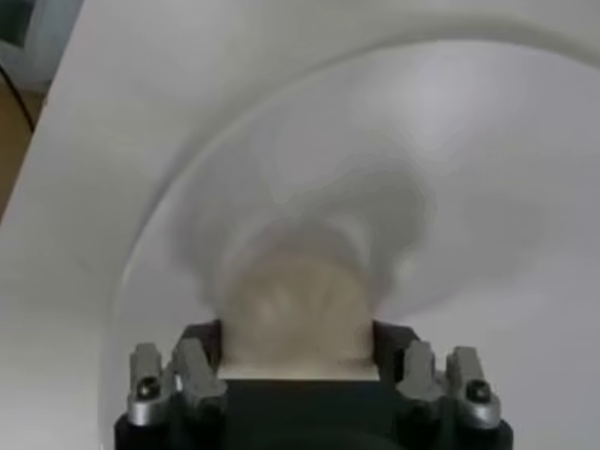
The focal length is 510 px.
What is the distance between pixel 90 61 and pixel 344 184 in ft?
0.455

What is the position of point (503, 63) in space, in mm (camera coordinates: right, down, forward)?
(89, -71, 224)

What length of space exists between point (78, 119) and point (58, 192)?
0.037m

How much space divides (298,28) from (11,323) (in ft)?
0.663

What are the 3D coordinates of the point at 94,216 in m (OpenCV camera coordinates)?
(-0.101, -0.004, 0.242)

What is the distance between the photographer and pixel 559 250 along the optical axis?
24.4 cm

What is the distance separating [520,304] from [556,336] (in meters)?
0.023

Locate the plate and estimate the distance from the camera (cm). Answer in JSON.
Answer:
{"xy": [540, 239], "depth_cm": 24.4}

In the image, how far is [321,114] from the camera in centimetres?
22.5

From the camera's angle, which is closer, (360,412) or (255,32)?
(360,412)

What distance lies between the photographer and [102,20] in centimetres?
24.2

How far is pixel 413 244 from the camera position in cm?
24.3

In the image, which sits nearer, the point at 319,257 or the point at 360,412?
the point at 360,412

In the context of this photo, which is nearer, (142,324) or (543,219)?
(142,324)

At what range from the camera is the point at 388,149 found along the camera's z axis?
0.770ft

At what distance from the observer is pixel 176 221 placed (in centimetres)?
21.8

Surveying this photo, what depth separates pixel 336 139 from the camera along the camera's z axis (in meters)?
0.230

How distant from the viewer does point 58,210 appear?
241 mm
